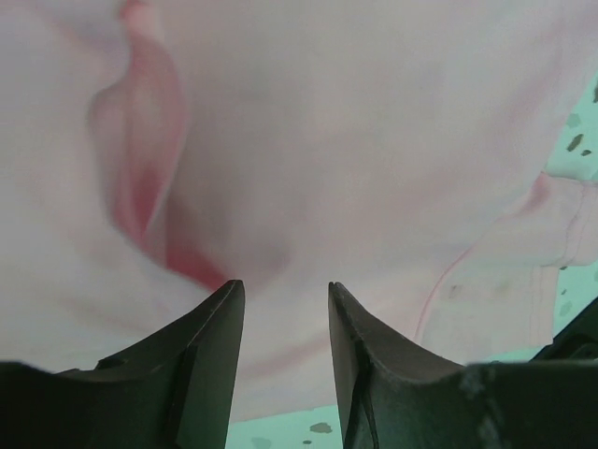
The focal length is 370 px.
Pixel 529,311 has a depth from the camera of 26cm.
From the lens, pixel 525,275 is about 24cm away.
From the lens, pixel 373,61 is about 15cm away.
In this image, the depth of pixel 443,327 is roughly 25cm.
